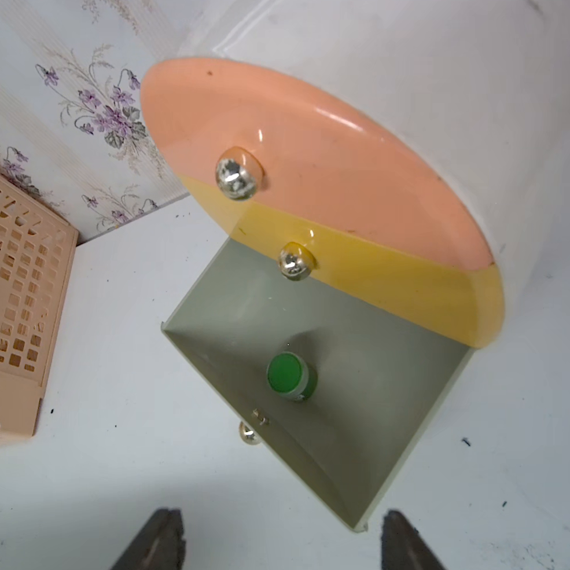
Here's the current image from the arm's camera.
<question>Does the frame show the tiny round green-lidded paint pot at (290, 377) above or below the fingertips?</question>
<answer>Above.</answer>
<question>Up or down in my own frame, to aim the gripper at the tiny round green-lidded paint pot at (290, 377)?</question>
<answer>Down.</answer>
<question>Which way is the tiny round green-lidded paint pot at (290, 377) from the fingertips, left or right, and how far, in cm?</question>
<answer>Right by 1.5cm.</answer>
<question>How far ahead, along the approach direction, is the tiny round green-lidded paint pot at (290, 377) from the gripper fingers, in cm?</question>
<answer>19.2cm.</answer>
